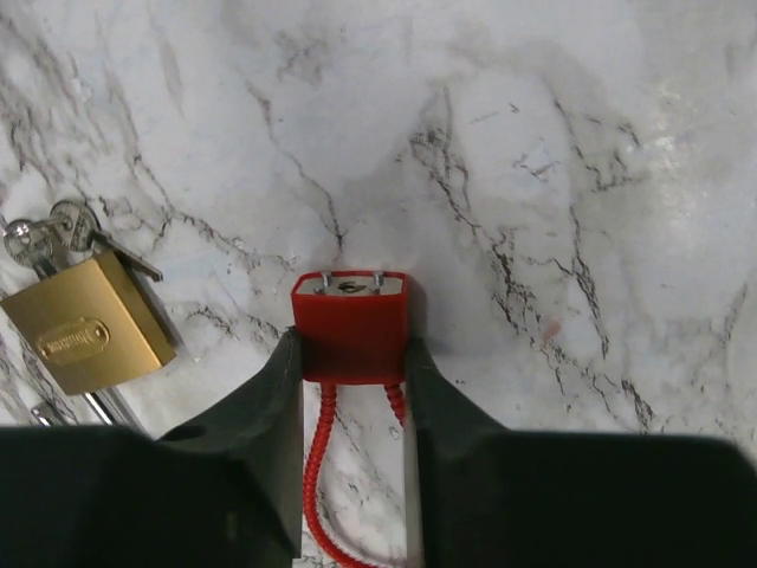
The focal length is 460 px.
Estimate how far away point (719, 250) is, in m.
0.121
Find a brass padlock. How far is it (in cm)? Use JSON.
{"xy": [85, 318], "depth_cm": 16.3}
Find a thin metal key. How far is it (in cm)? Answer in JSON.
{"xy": [77, 227], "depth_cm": 16.3}
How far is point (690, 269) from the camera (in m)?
0.124
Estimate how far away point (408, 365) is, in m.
0.127
